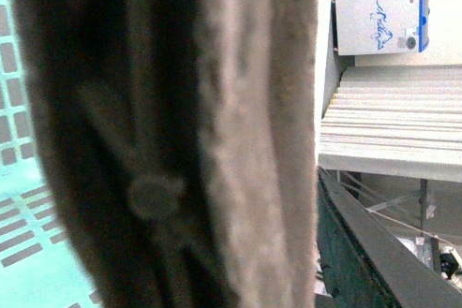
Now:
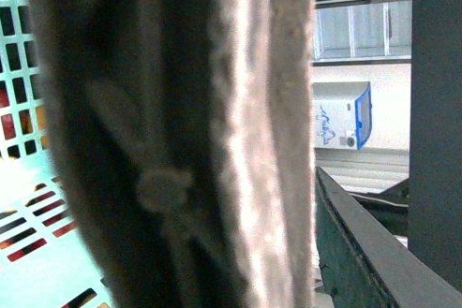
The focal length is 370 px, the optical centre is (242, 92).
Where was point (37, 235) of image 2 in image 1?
[34, 239]
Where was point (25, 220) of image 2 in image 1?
[26, 222]
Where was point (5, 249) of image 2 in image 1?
[0, 253]
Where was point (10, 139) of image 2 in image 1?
[7, 137]
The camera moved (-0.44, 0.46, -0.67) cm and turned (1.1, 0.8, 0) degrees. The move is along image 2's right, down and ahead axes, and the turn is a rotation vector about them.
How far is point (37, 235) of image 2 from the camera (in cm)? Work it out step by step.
In image 1: (34, 239)
Lens distortion: too large to triangulate
Depth ≈ 25.9 cm
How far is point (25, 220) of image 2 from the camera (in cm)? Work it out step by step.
In image 1: (26, 222)
Lens distortion: too large to triangulate
Depth ≈ 26.8 cm
